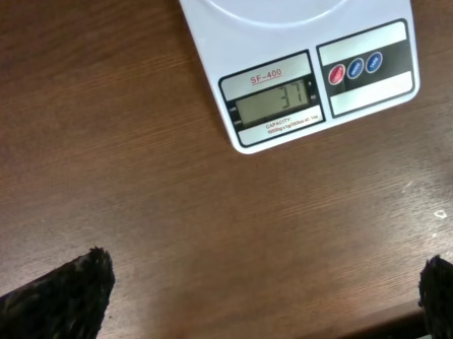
Which way to the white scale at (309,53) from the tool tip, left or right? Right.
how far ahead of the gripper tips is the display along its axis
Give it in cm. 16.7 cm.
what in-plane offset gets the end effector aligned with the display in the wrist cam view
Give it in cm. 0.8 cm right and 0.3 cm up.
What is the up/down distance the TCP must travel in the tool frame to align with the white scale? Give it in cm. 3.5 cm up.
